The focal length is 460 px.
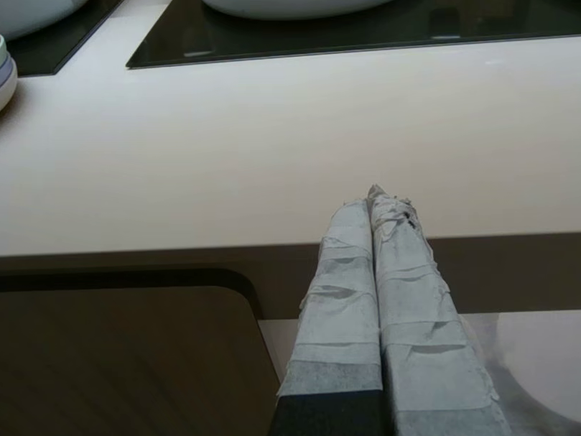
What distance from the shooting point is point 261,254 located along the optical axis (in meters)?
0.292

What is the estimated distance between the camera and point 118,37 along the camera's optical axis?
0.553 m

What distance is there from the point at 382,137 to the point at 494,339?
45.3cm

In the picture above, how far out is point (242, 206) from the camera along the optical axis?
0.313 metres

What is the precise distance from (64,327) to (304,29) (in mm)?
371

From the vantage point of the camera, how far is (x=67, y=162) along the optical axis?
378 mm

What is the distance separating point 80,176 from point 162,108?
9.8 cm

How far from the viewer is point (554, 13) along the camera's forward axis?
46.1cm

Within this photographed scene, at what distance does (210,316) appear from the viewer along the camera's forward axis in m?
0.344

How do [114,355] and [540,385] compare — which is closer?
[114,355]

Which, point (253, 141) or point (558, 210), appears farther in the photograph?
point (253, 141)

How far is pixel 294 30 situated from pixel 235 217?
290mm

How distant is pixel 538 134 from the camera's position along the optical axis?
32.7cm

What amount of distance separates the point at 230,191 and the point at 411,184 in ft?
0.409

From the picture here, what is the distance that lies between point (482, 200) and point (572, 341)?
47.8 cm

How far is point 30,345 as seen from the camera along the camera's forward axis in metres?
0.394

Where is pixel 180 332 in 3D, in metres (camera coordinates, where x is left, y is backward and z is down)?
(0.085, -0.363, 0.089)

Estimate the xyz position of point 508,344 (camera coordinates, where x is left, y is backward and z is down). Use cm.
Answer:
(-31.8, -64.0, 18.5)

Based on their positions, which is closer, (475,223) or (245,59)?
(475,223)

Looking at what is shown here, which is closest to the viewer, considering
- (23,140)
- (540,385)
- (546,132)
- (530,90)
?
(546,132)

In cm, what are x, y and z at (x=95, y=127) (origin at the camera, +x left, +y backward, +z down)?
(16.5, -41.2, -7.7)

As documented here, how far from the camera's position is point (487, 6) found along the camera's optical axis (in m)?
0.492

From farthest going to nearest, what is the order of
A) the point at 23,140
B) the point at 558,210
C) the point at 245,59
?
the point at 245,59
the point at 23,140
the point at 558,210
